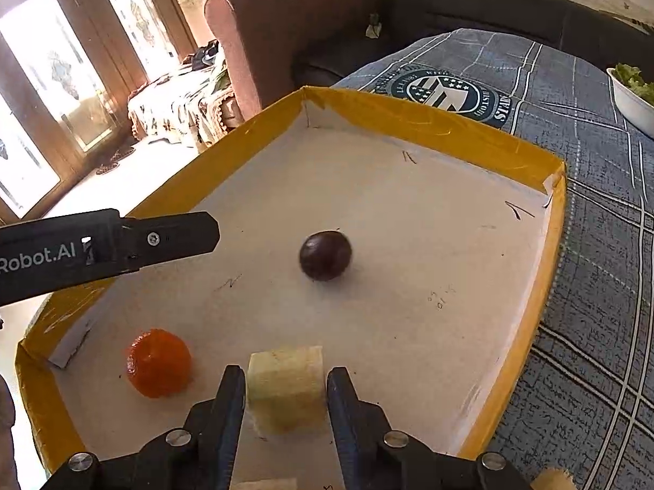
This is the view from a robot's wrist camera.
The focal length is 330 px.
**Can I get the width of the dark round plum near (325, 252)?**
That'd be about 2.8 centimeters.

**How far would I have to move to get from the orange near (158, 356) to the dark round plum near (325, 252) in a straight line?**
10.0 centimeters

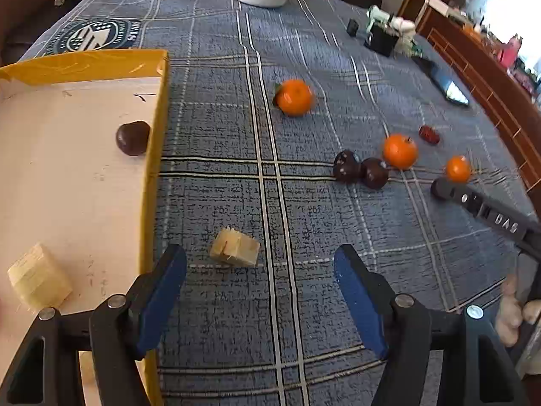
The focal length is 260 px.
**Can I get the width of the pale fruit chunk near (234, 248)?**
That'd be about 2.8 centimeters.

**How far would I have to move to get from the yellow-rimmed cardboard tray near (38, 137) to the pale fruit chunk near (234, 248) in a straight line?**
21.2 centimeters

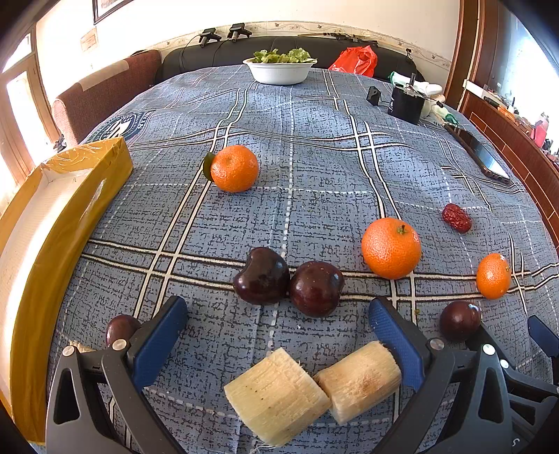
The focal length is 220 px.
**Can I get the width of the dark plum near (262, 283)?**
That'd be about 2.4 centimeters.

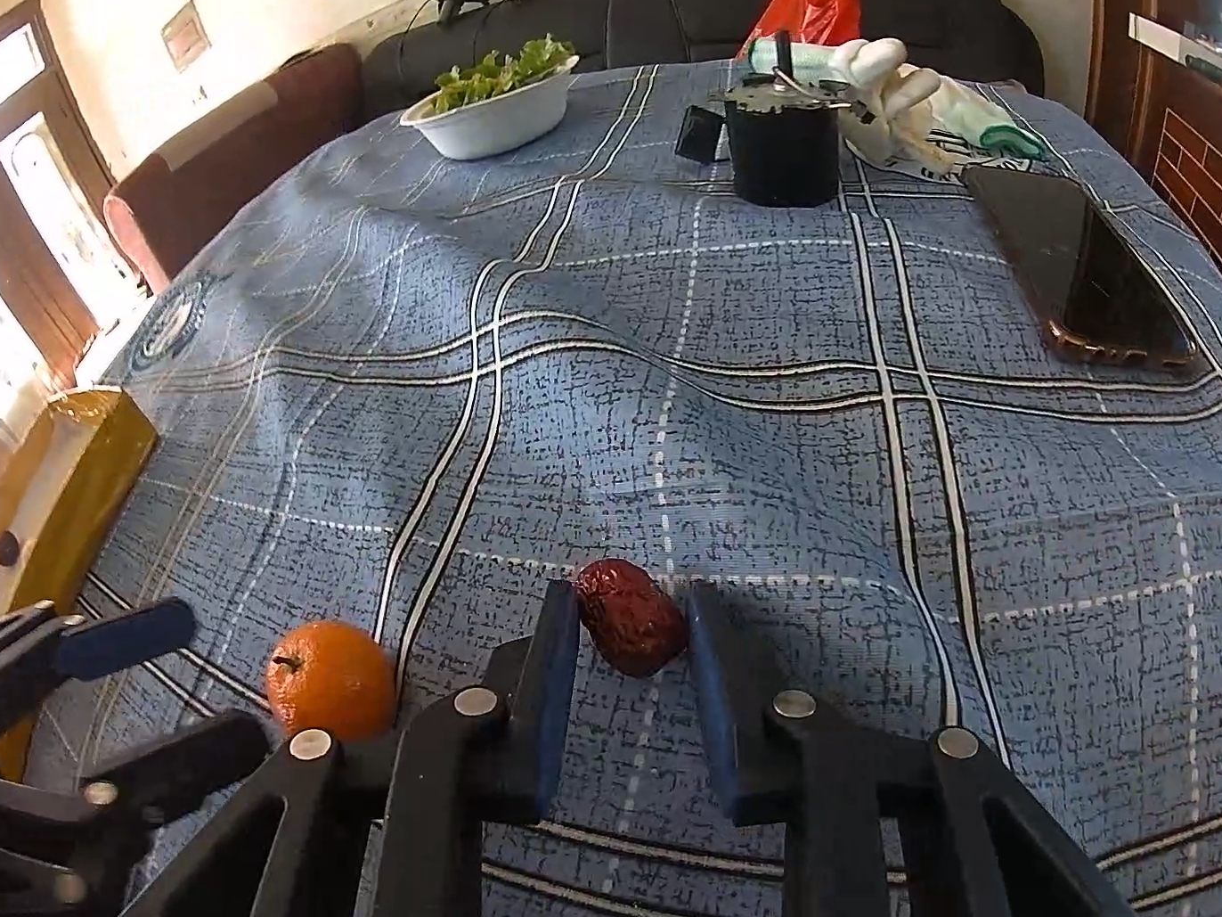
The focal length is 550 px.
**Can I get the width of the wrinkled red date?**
That'd be about 1.9 centimeters.

